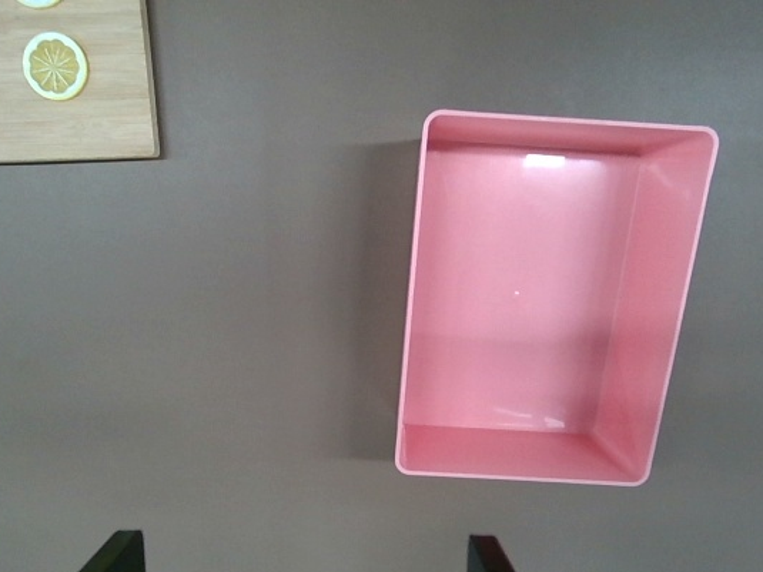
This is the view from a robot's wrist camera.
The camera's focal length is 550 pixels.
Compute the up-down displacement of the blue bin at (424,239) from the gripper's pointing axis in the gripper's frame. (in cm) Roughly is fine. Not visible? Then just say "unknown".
unknown
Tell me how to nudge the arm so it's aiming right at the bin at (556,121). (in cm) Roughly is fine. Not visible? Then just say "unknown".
19 cm to the right / 21 cm up
